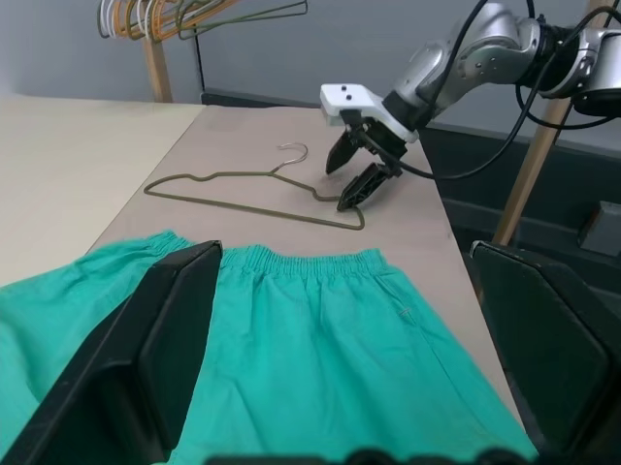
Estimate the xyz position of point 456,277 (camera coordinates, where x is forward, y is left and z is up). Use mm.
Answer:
(368, -143, -42)

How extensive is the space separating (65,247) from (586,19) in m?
0.558

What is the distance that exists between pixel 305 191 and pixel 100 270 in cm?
24.9

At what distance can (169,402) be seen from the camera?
68 mm

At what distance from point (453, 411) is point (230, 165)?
41.5 centimetres

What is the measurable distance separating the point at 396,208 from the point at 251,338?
9.77 inches

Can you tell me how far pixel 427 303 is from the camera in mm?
310

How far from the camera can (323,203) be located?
466mm

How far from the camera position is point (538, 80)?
357 millimetres

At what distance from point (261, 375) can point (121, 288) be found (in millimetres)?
147

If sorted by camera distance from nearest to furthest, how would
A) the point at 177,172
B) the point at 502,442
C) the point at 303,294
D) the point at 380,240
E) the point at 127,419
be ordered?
the point at 127,419 → the point at 502,442 → the point at 303,294 → the point at 380,240 → the point at 177,172

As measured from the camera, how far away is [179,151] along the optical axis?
57.4 cm

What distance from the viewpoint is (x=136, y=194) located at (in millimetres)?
479

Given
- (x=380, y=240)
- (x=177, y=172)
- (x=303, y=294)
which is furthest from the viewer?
(x=177, y=172)

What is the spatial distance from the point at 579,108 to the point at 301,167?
0.327m

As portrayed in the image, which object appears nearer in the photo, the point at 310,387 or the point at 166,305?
the point at 166,305

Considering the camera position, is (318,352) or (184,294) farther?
(318,352)

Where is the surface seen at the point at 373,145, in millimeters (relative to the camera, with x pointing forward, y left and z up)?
(402, -68, 94)

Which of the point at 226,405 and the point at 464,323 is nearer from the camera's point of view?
the point at 226,405

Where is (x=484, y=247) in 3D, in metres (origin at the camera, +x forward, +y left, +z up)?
(0.097, -0.045, -0.003)

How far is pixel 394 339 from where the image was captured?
289mm

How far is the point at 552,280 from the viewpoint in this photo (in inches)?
2.90

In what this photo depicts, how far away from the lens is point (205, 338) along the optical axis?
0.294ft
